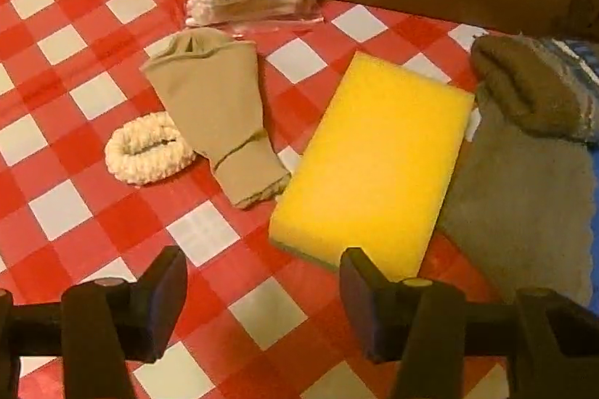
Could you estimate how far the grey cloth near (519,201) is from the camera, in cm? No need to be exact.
25 cm.

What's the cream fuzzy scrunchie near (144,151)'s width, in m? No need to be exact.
0.04 m.

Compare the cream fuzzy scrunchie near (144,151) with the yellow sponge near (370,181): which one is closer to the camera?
The yellow sponge.

